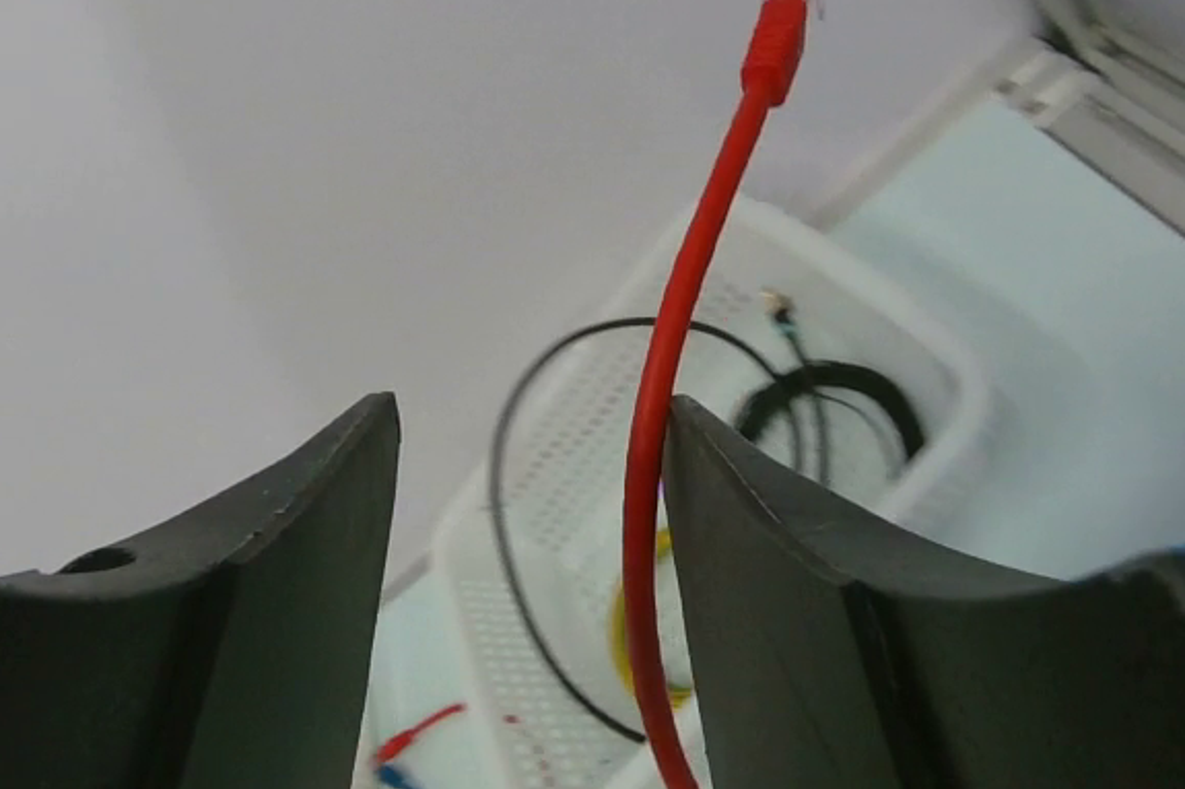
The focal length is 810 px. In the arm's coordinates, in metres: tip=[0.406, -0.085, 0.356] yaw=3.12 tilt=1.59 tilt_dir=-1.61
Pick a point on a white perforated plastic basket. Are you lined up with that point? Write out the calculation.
White perforated plastic basket: pixel (555, 759)
Where the gripper would land if lowered vertically: (1173, 733)
Offset right in the picture ~ -0.294 m
Offset up in the picture ~ 0.029 m, ignoring height (the point only appears below the landing spot because of the viewpoint)
Picture right, in the arm's axes = (cos(yaw), sin(yaw)) = (cos(3.12), sin(3.12)) = (-1.000, 0.022)
Picture up, in the arm's axes = (-sin(yaw), cos(yaw)) = (-0.022, -1.000)
Move = offset right * picture right + offset up * picture up = -0.294 * (-1.000, 0.022) + 0.029 * (-0.022, -1.000) = (0.293, -0.035) m
New position = tip + move = (0.406, -0.085) + (0.293, -0.035) = (0.699, -0.120) m
Length of the move = sqrt(0.293**2 + (-0.035)**2) = 0.295 m
Lined up (within 0.02 m)? 0.295 >= 0.02, so no
